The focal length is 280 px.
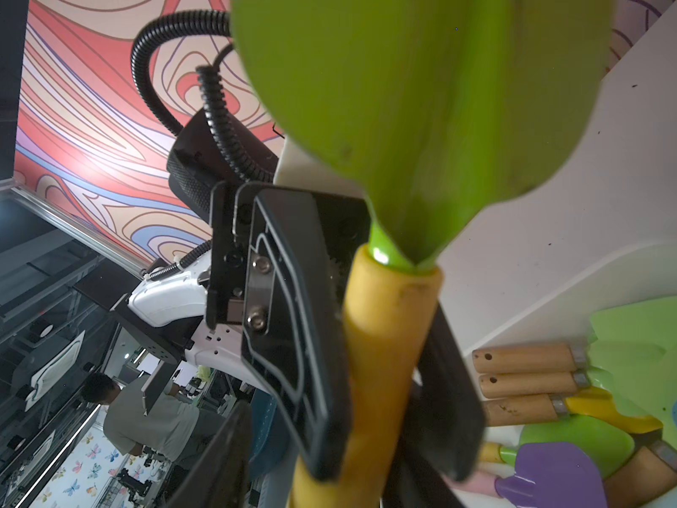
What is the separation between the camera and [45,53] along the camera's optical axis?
1.677ft

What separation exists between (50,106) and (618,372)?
0.98 metres

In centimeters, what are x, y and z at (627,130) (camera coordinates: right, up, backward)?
(37.1, 14.9, -40.8)

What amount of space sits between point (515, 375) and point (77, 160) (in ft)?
2.91

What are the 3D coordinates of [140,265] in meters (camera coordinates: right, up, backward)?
(-0.523, -0.029, -0.700)

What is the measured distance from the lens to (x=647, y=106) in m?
0.40

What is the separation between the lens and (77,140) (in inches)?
22.75

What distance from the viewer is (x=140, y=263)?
0.70 metres

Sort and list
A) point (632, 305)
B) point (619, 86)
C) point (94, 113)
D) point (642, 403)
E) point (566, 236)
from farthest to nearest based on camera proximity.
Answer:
1. point (94, 113)
2. point (619, 86)
3. point (566, 236)
4. point (632, 305)
5. point (642, 403)

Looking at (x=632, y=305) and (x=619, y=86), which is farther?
(x=619, y=86)

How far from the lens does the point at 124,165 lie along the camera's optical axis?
0.60 m

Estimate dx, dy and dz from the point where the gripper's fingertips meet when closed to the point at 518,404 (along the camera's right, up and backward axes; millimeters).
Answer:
(179, -84, -196)

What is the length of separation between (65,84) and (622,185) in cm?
95.2

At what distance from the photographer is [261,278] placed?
120 mm

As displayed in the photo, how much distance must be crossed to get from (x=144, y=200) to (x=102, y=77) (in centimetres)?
24.0

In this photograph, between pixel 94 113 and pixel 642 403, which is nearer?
pixel 642 403

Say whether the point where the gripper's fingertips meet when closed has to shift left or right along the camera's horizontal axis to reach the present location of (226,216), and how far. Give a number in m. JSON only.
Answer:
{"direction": "left", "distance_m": 0.047}

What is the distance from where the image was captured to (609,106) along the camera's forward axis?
454 mm

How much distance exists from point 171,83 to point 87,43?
170 mm

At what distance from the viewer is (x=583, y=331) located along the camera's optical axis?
29.1 centimetres

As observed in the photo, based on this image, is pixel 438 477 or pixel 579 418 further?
pixel 579 418

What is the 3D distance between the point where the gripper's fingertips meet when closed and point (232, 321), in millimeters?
68

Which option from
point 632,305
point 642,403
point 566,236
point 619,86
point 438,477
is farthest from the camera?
point 619,86

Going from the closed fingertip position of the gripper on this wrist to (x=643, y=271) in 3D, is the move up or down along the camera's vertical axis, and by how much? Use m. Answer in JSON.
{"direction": "up", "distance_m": 0.038}

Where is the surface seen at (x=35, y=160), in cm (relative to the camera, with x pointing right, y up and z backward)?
(-70.8, 20.5, -59.3)

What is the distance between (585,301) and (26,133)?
1013mm

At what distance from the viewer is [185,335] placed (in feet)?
1.26
